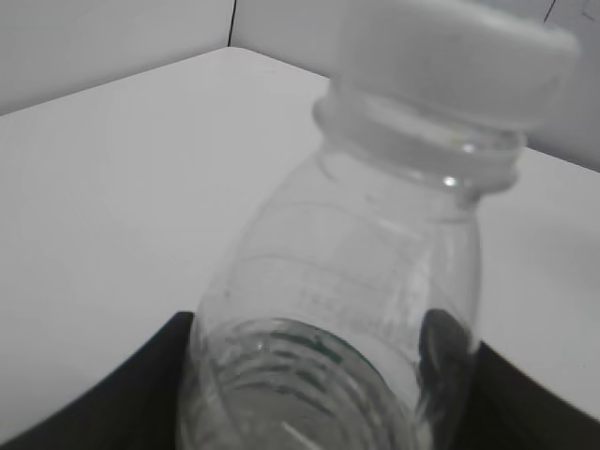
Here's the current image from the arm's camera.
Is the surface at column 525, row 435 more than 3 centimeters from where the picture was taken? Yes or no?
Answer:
yes
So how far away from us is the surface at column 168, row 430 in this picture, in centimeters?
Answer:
9.4
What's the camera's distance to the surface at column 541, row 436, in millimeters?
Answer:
68
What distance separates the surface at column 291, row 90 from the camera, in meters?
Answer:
0.463
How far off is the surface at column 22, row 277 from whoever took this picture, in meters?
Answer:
0.205
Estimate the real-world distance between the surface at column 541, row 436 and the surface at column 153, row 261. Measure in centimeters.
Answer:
19.5
